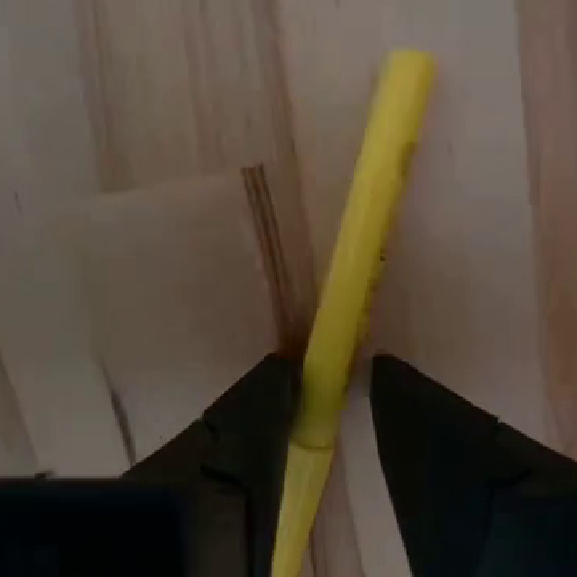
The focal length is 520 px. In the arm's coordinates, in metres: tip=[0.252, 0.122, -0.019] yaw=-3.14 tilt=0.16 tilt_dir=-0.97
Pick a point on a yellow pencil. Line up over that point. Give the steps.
Yellow pencil: at (356, 255)
Where the gripper would land: (341, 383)
Error right in the image ≈ 0.002 m
Error up in the image ≈ 0.029 m
Image right, in the arm's axes = (cos(yaw), sin(yaw)) = (cos(-3.14), sin(-3.14)) = (-1.000, -0.002)
Image up, in the arm's axes = (-sin(yaw), cos(yaw)) = (0.002, -1.000)
Move = error right × image right + error up × image up = 0.002 × (-1.000, -0.002) + 0.029 × (0.002, -1.000) = (-0.002, -0.029) m
Goal = tip + move = (0.252, 0.122) + (-0.002, -0.029) = (0.250, 0.093) m
Distance to move = √((-0.002)² + (-0.029)²) = 0.029 m
Already lined up (within 0.02 m)? 0.029 ≥ 0.02, so no
